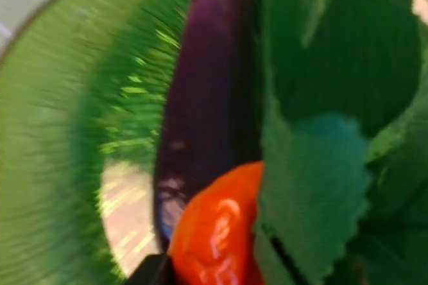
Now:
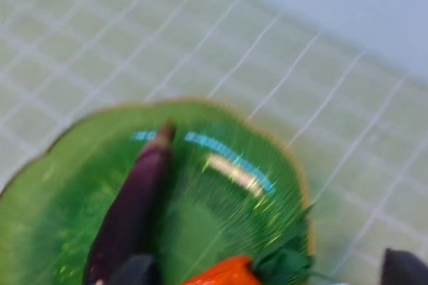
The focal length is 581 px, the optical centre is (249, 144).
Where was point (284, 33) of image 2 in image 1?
out of view
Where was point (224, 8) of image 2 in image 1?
out of view
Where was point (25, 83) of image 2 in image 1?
out of view
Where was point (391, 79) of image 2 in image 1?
out of view
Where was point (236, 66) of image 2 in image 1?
out of view
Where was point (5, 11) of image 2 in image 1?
out of view
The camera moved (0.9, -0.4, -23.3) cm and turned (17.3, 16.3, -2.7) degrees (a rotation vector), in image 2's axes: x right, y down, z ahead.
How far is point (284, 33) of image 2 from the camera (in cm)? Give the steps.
Same point in image 1: out of view, so can't triangulate
Depth ≈ 59.7 cm
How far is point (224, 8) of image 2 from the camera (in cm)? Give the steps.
Same point in image 1: out of view, so can't triangulate
Depth ≈ 62.0 cm
